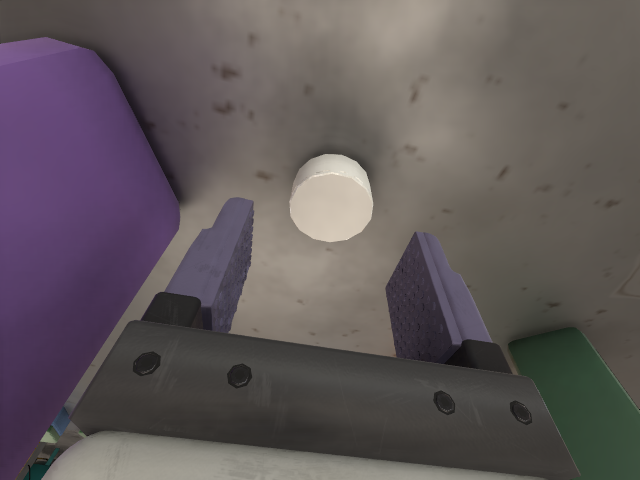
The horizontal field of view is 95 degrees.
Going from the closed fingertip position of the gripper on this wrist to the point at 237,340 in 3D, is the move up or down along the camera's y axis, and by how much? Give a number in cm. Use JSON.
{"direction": "down", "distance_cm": 1.8}

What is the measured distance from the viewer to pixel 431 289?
0.329 ft

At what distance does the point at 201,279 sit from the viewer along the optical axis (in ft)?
0.266

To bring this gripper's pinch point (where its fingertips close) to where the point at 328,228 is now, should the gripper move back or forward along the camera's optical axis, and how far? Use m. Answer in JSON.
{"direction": "forward", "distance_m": 0.028}

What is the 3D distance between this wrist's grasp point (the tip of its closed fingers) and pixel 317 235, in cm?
3.3

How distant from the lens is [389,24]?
118 millimetres

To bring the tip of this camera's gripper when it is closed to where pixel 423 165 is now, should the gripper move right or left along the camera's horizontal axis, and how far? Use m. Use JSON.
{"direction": "right", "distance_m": 0.052}

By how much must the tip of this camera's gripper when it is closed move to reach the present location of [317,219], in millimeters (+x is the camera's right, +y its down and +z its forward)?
(-5, -15, 25)

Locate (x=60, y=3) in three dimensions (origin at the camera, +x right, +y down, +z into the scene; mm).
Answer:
(-105, -96, 118)

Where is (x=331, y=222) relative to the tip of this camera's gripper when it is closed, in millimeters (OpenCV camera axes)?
(3, -13, 26)

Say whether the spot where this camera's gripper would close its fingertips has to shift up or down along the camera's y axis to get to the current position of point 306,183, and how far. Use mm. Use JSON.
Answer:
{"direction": "up", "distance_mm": 31}

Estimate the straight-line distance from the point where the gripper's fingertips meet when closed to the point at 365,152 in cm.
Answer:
5.8

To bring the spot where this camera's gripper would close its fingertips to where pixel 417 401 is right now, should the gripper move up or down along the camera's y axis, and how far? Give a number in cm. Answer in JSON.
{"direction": "down", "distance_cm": 3.0}

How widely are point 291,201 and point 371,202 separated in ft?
0.133

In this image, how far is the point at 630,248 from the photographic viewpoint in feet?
0.617

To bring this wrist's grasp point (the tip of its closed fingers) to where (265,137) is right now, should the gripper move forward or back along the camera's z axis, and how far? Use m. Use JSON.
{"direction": "forward", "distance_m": 0.019}

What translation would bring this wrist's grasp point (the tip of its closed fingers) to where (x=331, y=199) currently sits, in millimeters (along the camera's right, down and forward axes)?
(3, -24, 16)

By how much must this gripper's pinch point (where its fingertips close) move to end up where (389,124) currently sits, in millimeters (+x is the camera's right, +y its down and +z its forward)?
(31, -61, 12)

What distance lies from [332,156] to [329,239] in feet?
0.148

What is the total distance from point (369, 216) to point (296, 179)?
43 mm
